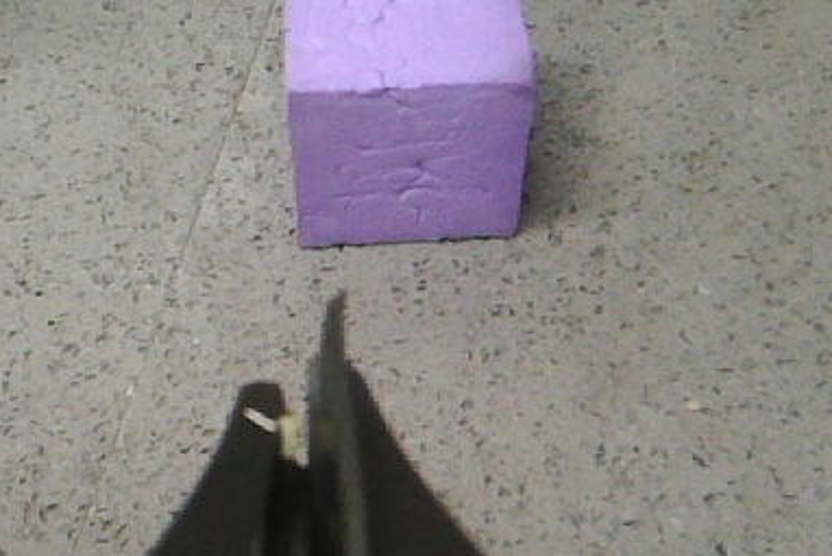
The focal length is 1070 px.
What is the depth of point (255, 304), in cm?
27.9
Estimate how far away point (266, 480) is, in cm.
9.0
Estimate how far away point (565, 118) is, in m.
0.315
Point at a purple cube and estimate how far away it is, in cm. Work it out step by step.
Pixel: (410, 55)
Edges: (287, 91), (533, 79)
Size in pixels = sqrt((533 - 287)**2 + (91 - 79)**2) = 246 px
Actual size ~ 5.6 cm
Distance from the camera = focal length * actual size / size in pixels = 1070 * 5.6 / 246 = 24.4 cm
